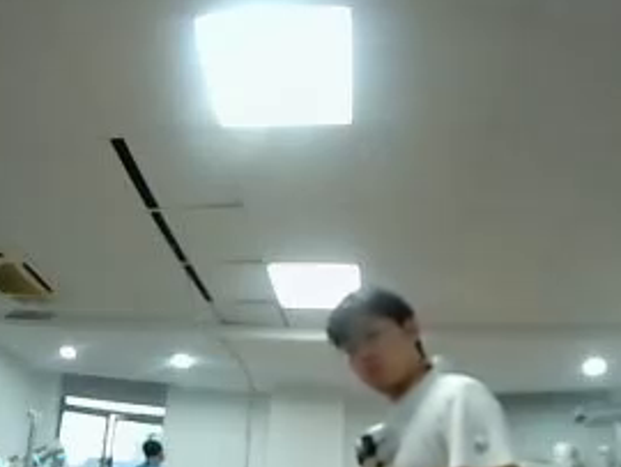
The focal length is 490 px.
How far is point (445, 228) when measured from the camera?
2728mm

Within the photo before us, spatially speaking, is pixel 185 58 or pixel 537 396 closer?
pixel 185 58

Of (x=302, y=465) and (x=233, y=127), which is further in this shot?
(x=302, y=465)

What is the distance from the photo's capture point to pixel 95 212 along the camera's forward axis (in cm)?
278.9

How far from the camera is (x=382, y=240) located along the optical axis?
9.446 feet

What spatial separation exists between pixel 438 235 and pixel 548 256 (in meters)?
0.789

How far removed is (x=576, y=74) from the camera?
1746 mm

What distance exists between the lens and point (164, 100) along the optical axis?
2.075 metres

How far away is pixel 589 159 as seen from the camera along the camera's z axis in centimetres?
213.0

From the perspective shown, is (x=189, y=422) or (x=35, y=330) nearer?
(x=35, y=330)

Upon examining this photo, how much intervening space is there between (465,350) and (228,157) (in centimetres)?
272.9

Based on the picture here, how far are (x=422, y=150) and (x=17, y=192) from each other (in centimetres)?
237.6

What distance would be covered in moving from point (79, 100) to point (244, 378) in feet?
11.619

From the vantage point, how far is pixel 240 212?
2746 millimetres

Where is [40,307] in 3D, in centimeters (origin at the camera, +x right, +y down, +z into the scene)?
(-253.1, 59.0, 398.7)

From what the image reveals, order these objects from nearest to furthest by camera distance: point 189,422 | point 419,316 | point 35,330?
1. point 419,316
2. point 35,330
3. point 189,422

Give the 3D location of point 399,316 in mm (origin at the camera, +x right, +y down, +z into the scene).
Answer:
(204, 192, 1108)

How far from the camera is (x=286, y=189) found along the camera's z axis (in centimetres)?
255.7

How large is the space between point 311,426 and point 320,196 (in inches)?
121.94

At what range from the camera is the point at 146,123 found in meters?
2.185

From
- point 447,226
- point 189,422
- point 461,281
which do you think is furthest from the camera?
point 189,422

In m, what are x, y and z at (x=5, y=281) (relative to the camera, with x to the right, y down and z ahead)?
(-2.669, 0.323, 3.619)

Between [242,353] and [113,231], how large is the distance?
1.827 metres
